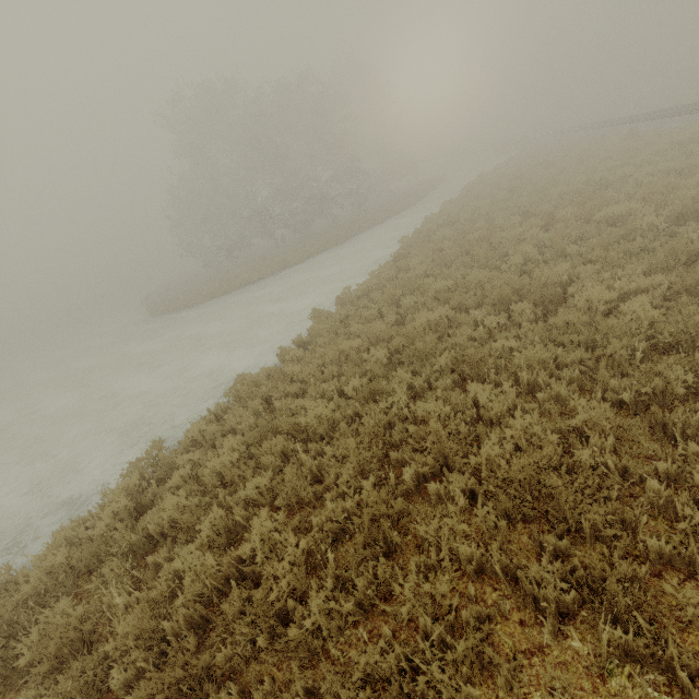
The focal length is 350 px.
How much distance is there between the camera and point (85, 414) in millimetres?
13547

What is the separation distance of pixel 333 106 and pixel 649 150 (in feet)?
90.8

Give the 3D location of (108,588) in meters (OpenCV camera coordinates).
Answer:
(-3.13, 3.10, 4.54)

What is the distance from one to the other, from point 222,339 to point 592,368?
1464 centimetres

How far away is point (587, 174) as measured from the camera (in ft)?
53.0

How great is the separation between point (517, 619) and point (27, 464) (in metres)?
14.2

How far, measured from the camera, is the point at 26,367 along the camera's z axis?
32.3 m

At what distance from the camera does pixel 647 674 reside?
8.25 feet

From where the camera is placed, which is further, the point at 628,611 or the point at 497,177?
the point at 497,177

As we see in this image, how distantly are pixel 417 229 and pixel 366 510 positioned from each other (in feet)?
58.5

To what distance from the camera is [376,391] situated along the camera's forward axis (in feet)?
20.2

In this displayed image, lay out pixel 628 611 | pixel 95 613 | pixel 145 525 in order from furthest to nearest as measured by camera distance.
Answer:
pixel 145 525, pixel 95 613, pixel 628 611

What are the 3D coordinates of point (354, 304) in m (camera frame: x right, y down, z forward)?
(0.16, -1.52, 11.73)

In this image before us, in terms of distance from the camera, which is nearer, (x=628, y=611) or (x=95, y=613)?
(x=628, y=611)

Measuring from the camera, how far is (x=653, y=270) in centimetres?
685

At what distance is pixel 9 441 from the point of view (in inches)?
542

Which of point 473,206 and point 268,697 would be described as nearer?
point 268,697

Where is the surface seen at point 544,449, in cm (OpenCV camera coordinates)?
(212, 108, 379)

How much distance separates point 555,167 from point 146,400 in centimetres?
2401

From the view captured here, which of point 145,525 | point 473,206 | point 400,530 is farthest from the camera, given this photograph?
point 473,206

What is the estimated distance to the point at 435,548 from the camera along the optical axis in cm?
370
